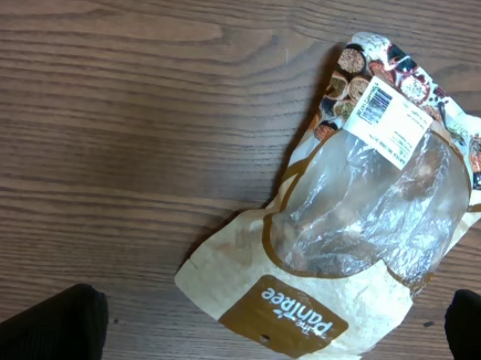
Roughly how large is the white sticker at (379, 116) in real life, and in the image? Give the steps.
Actual span ≈ 4.5 cm
Endpoints: (358, 101), (417, 144)
Span in the image = sqrt((417 - 358)^2 + (144 - 101)^2) = 73 px
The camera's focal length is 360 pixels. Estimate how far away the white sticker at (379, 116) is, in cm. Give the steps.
Depth = focal length * actual span / span in the image = 360 * 4.5 / 73 = 22.2 cm
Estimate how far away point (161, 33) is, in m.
0.25
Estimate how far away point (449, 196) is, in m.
0.23
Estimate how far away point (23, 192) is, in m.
0.25
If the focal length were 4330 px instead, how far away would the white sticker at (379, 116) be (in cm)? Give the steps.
Depth = focal length * actual span / span in the image = 4330 * 4.5 / 73 = 266.9 cm
